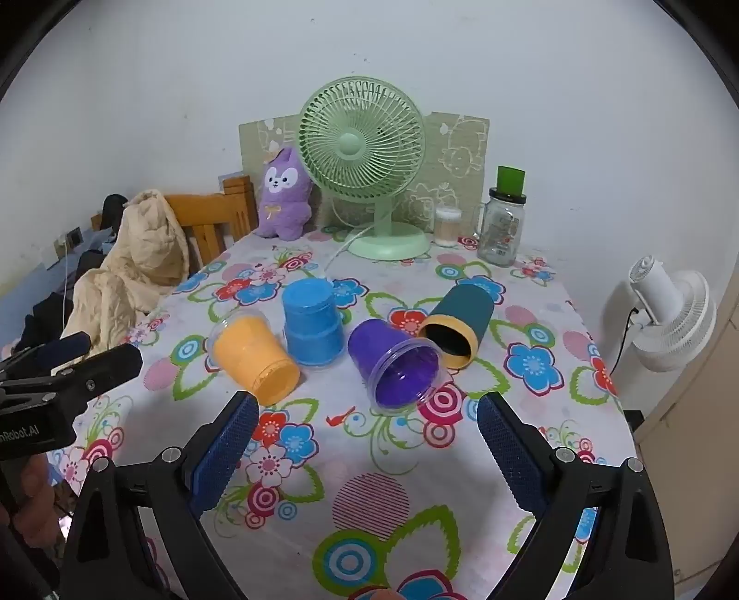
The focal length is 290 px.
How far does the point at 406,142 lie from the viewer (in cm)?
35.7

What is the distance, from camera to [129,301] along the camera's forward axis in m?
0.519

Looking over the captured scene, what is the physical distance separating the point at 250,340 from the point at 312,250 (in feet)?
1.123

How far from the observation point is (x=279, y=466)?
0.688ft

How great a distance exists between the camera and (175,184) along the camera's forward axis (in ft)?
2.227

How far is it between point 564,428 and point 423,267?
34.6cm

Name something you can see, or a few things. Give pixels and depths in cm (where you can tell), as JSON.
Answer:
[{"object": "purple cup", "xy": [393, 365]}, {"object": "orange cup", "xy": [254, 358], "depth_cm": 24.0}, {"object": "blue cup", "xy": [312, 326], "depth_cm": 27.3}, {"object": "green desk fan", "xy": [365, 162], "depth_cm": 38.1}, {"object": "dark teal cup", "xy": [455, 326], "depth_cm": 27.1}, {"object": "white fan", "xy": [670, 319]}]

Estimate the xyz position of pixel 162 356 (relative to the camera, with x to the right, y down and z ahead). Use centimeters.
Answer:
(-27.8, 5.5, 31.2)

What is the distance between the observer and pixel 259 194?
664mm

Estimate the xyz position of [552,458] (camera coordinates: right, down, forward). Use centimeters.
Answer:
(5.6, 4.3, 6.4)

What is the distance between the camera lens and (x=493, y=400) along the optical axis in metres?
0.104

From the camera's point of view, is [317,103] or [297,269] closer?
[317,103]

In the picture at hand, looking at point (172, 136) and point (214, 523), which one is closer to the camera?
point (214, 523)

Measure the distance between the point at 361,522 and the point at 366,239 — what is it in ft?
1.558

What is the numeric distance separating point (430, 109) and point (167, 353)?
0.649 metres

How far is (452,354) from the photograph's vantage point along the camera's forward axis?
0.305m

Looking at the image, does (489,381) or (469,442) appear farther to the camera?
(489,381)

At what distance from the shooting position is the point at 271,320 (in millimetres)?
374
